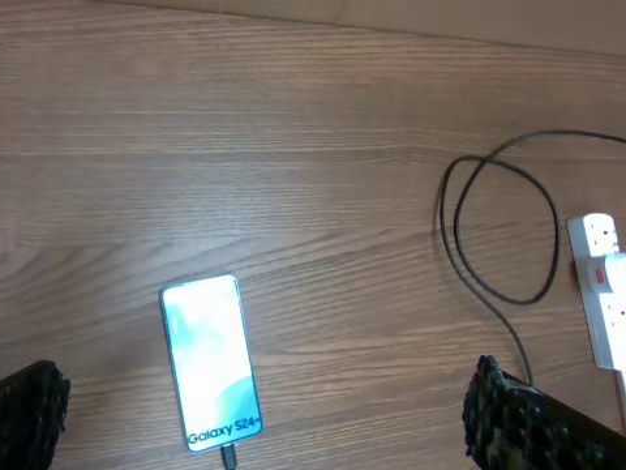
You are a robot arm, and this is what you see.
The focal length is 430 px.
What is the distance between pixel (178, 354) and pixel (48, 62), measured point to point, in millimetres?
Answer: 312
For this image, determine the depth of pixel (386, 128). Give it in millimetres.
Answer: 532
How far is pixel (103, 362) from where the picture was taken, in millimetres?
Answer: 374
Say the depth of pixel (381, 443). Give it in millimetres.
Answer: 470
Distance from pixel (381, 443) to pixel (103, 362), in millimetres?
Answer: 305
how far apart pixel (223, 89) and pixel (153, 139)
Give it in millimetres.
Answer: 97
